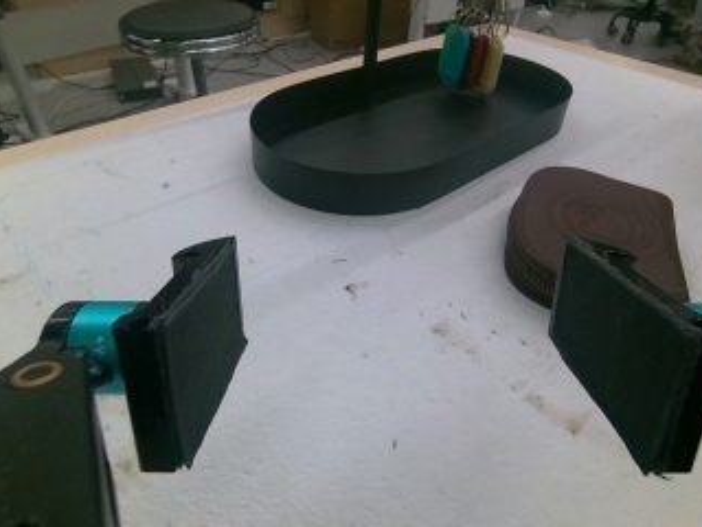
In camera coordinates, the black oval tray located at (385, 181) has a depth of 28.3 centimeters.
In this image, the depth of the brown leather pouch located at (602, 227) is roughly 25.0 centimeters.
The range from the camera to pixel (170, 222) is 28.8 centimeters.
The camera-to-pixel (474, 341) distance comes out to 22.4 centimeters.
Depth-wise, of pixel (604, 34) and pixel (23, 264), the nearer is pixel (23, 264).
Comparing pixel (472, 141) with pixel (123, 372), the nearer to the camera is pixel (123, 372).
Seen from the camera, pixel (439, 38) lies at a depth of 61.4 centimeters.
